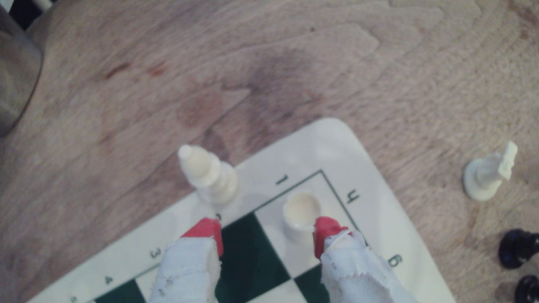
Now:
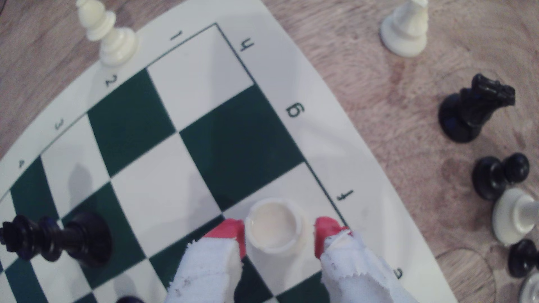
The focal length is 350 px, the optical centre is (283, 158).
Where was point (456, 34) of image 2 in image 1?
[519, 168]
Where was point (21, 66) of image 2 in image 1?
[85, 167]
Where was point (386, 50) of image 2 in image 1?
[466, 197]
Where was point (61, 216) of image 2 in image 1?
out of view
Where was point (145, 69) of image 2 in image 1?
[253, 213]
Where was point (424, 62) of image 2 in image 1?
[493, 203]
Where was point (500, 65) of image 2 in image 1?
out of view
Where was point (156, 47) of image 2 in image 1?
[261, 189]
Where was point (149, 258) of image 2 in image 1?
out of view
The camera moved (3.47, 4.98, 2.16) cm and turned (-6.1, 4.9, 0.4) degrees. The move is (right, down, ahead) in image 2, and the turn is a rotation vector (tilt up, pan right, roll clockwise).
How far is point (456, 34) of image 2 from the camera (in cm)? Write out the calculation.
Match in image 1: (519, 168)
Lens distortion: too large to triangulate
Estimated depth ≈ 14.1 cm
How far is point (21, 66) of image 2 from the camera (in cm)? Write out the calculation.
Match in image 1: (85, 167)
Lens distortion: too large to triangulate
Estimated depth ≈ 15.4 cm
